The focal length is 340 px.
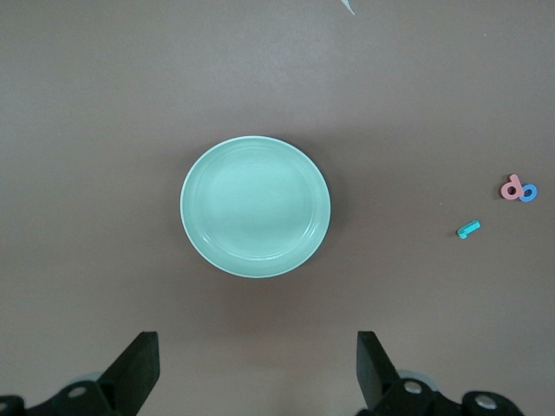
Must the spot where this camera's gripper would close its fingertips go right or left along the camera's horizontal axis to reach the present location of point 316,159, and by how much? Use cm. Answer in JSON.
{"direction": "right", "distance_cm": 5.9}

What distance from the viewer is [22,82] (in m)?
0.42

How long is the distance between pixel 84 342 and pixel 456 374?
60.9cm

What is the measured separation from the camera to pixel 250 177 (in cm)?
44.8

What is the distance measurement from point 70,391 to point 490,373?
0.64 m

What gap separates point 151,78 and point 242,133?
5.13 inches

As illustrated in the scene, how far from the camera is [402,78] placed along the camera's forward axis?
16.36 inches

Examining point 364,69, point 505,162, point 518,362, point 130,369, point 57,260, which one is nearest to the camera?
point 130,369

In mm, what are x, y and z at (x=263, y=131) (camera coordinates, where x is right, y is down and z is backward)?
(-22, -104, -436)

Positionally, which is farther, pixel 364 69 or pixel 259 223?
pixel 259 223

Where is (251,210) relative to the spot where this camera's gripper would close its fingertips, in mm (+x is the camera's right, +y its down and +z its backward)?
(-28, -64, -298)

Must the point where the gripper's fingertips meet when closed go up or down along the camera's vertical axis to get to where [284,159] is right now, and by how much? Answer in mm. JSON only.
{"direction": "up", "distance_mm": 130}

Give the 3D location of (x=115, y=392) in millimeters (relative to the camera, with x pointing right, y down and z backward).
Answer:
(-56, 61, -113)

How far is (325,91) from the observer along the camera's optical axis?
0.42 meters

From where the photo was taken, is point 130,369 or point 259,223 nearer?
point 130,369

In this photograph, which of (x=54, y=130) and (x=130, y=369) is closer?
(x=130, y=369)

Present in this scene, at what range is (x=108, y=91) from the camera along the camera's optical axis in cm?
42.1

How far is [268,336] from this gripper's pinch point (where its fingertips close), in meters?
0.39

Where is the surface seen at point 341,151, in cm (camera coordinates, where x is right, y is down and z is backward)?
(8.1, -8.0, -44.3)

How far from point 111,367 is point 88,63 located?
417 millimetres

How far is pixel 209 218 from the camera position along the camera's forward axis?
0.47 meters

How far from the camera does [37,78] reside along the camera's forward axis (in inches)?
16.41

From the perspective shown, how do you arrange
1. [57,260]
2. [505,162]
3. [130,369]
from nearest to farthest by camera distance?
[130,369] → [505,162] → [57,260]

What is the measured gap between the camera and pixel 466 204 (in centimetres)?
46.5

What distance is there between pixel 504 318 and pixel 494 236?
144 mm

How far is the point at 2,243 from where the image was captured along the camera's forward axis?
1.590 ft

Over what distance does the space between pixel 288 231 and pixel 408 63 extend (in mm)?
263
